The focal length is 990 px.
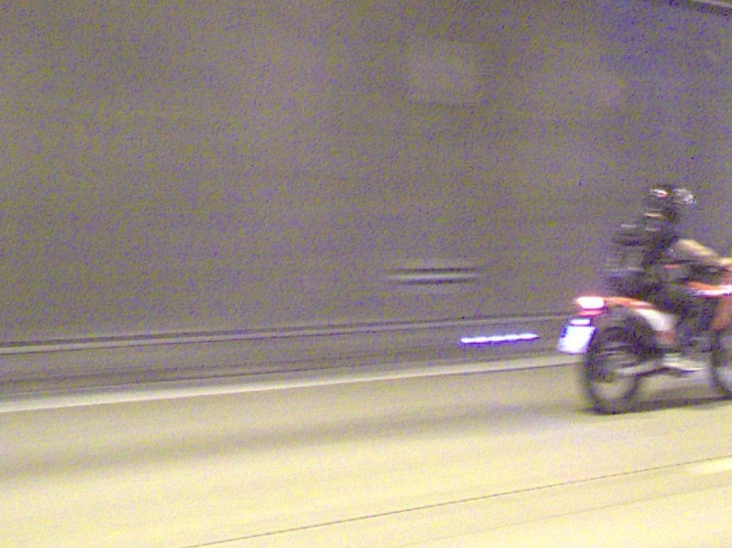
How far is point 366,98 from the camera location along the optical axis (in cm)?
1094

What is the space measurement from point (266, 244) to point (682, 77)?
267 inches

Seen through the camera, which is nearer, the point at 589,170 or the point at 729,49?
the point at 589,170

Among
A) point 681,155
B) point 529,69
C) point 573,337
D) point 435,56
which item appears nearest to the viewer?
point 573,337

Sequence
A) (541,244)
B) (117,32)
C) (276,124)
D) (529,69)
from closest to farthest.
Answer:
(541,244) < (117,32) < (276,124) < (529,69)

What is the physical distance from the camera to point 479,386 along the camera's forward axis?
7.00 metres

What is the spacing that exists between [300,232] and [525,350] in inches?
158

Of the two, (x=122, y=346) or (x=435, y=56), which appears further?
(x=435, y=56)

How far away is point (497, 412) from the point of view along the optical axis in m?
7.50

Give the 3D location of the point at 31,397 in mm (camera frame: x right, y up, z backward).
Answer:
(-2636, -935, -7741)

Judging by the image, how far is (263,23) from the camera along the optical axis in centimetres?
1012

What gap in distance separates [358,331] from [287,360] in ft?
5.16

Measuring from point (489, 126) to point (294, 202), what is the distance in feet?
9.42

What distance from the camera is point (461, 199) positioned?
463 inches

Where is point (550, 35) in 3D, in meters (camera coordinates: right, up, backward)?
(2.29, 2.87, -12.39)

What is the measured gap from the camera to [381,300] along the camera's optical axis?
1121cm

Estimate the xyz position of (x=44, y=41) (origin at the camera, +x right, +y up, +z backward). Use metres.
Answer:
(-2.96, 2.06, -8.86)

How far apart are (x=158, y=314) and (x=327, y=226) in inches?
83.0

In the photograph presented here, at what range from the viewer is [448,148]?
11597 mm

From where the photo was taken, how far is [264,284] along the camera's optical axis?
10340 millimetres

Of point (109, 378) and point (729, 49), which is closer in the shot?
point (109, 378)

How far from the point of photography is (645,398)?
27.1 ft

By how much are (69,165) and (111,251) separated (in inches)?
34.7
